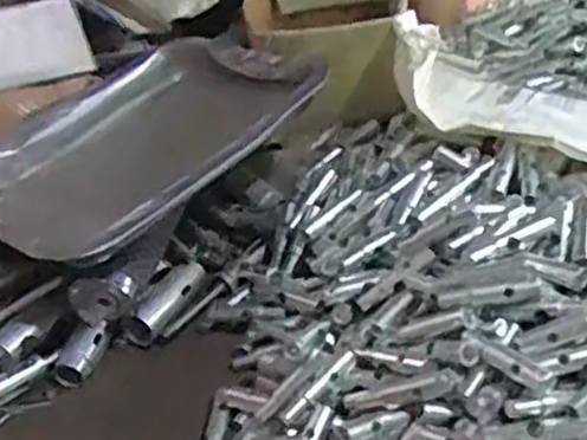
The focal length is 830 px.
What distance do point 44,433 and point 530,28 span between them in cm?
57.5

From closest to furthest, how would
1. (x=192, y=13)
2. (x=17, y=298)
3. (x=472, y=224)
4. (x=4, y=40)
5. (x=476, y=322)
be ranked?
(x=476, y=322) < (x=472, y=224) < (x=17, y=298) < (x=4, y=40) < (x=192, y=13)

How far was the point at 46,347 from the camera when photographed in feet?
1.724

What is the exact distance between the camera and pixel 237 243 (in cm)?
62.2

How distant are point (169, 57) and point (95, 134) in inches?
3.73

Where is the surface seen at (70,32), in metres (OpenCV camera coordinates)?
(-0.179, -0.151, 0.658)

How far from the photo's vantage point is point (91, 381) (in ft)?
1.707

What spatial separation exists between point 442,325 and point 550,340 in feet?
0.177

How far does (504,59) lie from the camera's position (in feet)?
2.547

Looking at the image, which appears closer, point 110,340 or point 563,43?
point 110,340

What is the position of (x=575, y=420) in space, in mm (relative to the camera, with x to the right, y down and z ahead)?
(132, 94, 392)

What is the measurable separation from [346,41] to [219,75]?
106mm

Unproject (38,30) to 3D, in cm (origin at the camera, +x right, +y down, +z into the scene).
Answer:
(-19.6, -14.6, 62.6)

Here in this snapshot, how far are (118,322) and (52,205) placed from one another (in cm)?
12.1

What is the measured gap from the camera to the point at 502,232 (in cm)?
46.4

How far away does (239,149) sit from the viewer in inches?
21.27

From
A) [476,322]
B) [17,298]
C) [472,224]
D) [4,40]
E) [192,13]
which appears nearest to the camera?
[476,322]

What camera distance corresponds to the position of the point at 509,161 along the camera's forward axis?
527mm

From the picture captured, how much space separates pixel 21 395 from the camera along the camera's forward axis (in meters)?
0.507

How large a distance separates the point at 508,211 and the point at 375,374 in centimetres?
12.2

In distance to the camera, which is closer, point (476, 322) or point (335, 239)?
point (476, 322)

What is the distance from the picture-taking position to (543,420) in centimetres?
39.5
